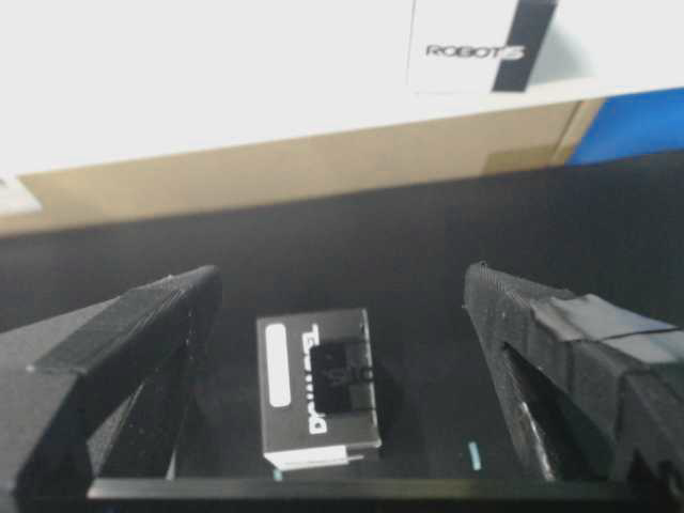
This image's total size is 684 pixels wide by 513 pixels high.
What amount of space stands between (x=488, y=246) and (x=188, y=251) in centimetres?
15.9

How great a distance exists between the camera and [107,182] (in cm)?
34.1

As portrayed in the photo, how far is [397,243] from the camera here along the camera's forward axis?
1.204 feet

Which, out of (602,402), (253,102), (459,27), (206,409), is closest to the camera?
(602,402)

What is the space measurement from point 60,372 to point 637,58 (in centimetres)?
27.3

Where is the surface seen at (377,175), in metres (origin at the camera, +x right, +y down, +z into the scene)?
(0.021, -0.048, 0.366)

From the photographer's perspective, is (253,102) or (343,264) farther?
(343,264)

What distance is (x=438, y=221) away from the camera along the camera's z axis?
1.217 ft

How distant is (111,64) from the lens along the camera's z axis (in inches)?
11.82

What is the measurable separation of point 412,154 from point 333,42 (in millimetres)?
76

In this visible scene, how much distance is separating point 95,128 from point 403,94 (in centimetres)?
12.8

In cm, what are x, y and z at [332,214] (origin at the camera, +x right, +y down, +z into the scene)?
(-0.3, -2.8, 37.6)

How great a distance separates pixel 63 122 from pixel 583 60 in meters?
0.22

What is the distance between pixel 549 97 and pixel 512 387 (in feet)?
0.59

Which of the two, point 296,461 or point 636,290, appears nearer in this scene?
point 296,461

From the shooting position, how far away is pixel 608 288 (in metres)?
0.35

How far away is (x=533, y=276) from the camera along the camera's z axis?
35.7cm

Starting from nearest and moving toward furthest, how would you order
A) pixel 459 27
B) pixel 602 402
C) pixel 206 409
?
pixel 602 402 → pixel 459 27 → pixel 206 409

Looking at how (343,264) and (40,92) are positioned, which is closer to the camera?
(40,92)

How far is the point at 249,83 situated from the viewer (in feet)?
0.96

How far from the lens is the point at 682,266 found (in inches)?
13.99

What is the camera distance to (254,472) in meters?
0.33

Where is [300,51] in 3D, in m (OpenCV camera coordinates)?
(-0.016, -0.092, 0.297)
